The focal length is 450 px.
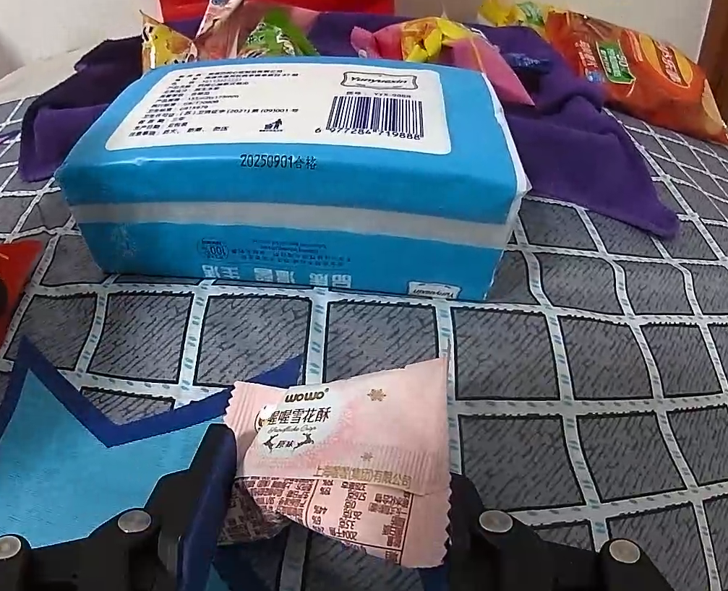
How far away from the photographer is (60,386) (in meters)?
0.13

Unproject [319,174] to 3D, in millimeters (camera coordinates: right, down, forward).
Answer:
(-12, -35, 125)

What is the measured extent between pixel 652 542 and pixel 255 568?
114mm

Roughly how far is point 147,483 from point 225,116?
0.12 metres

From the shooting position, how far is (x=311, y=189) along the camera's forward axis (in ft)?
0.42

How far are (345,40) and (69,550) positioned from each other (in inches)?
14.99

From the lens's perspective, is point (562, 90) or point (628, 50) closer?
point (562, 90)

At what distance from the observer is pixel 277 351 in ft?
0.46

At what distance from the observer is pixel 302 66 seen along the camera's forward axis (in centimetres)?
16.0

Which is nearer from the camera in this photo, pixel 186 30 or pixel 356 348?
pixel 356 348

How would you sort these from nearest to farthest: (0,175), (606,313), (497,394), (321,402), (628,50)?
(321,402), (497,394), (606,313), (0,175), (628,50)

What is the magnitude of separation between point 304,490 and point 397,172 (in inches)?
3.40

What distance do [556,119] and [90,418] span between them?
0.29 m

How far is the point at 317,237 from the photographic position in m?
0.14

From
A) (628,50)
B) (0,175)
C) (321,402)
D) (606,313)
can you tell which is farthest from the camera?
(628,50)

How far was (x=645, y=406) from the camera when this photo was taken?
133 millimetres

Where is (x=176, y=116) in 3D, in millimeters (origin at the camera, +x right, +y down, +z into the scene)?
(-63, -64, 136)

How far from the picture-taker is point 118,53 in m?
0.26

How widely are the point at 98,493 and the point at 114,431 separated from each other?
0.072 ft

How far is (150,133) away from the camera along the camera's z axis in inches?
5.13

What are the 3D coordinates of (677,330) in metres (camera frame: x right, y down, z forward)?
(0.136, 0.012, 0.157)

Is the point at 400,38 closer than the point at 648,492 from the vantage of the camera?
No

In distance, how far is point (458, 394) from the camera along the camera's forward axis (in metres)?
0.14
